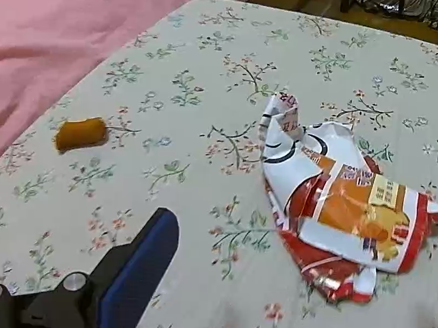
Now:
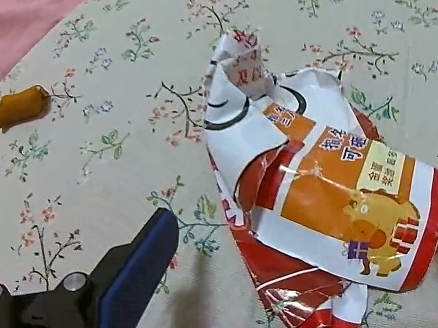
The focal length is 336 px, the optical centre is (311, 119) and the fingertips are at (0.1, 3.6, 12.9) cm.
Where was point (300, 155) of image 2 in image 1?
[329, 182]
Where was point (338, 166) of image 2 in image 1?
[355, 189]
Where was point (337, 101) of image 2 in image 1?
[350, 147]
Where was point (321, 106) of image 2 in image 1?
[339, 150]
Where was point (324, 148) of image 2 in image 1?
[344, 178]
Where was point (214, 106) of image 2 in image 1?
[271, 147]
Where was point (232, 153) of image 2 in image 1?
[286, 179]
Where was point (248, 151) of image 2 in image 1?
[298, 178]
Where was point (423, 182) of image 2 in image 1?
[411, 201]
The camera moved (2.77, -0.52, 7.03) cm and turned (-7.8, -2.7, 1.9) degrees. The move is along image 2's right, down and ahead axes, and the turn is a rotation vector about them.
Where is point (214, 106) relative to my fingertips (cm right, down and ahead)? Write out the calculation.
In image 1: (271, 147)
Lens distortion: small
With the camera's turn undone = (271, 147) rotated by (7.8, 2.7, -1.9) degrees = (287, 102)
Parallax in x = 287 − 214 = 73 px
Pixels from centre = 287 − 311 = -24 px
Depth = (focal length × move right − pixels from centre × move ahead) / parallax = (336 × 2.77 − (-24) × 7.03) / 73 = (930.72 − (-168.72)) / 73 = 1099.44 / 73 = 15.1 cm
Right of the camera = (x − centre x) × depth / focal length = (214 − 311) × 15.1 / 336 = -4.4 cm
Down from the camera = (y − centre y) × depth / focal length = (106 − 119) × 15.1 / 336 = -0.6 cm
Offset = (right, down, depth) − fingertips = (-4.4, -0.6, 15.1) − (0.1, 3.6, 12.9) = (-4.5, -4.2, 2.2) cm
If I closed now, would that point be between the fingertips? no
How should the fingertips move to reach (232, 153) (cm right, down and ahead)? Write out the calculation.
In image 1: (286, 179)
Lens distortion: small
With the camera's turn undone = (286, 179) rotated by (7.8, 2.7, -1.9) degrees = (303, 133)
Parallax in x = 303 − 232 = 71 px
Pixels from centre = 303 − 311 = -8 px
Depth = (focal length × move right − pixels from centre × move ahead) / parallax = (336 × 2.77 − (-8) × 7.03) / 71 = (930.72 − (-56.24)) / 71 = 986.96 / 71 = 13.9 cm
Right of the camera = (x − centre x) × depth / focal length = (232 − 311) × 13.9 / 336 = -3.3 cm
Down from the camera = (y − centre y) × depth / focal length = (153 − 119) × 13.9 / 336 = 1.4 cm
Offset = (right, down, depth) − fingertips = (-3.3, 1.4, 13.9) − (0.1, 3.6, 12.9) = (-3.4, -2.2, 1.0) cm
If I closed now, would that point be between the fingertips? no
